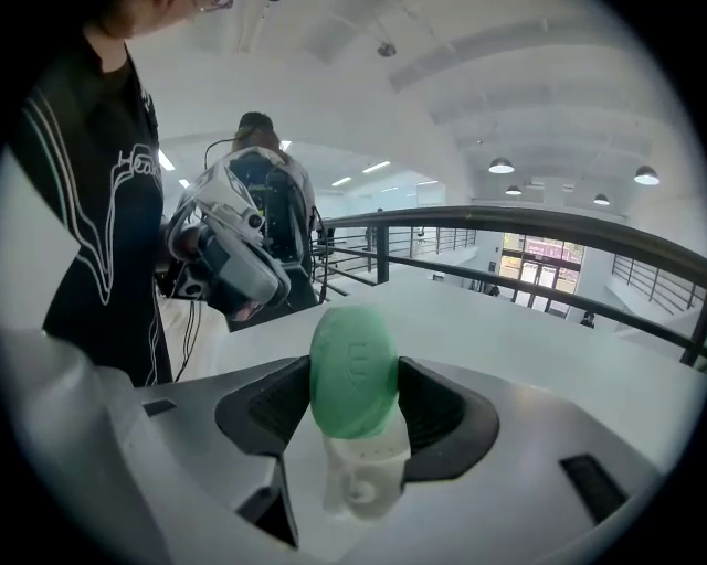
- closer to camera: the spot at [414, 280] or the spot at [322, 130]?
- Going with the spot at [414, 280].
- I'd like to know the distance between the spot at [350, 354] and the spot at [383, 289]. I need it in centimetres.
- About 44.3 centimetres.
- I want to know how far the spot at [350, 354] is from the camera. I need it in centimetres.
- 8.7 centimetres from the camera.
- What is the depth value of the spot at [340, 353]? I need it in centimetres.
- Close to 8.8 centimetres.
- From the spot at [340, 353], how far is the spot at [384, 395]? I need it in centimetres.
- Looks like 3.5 centimetres.
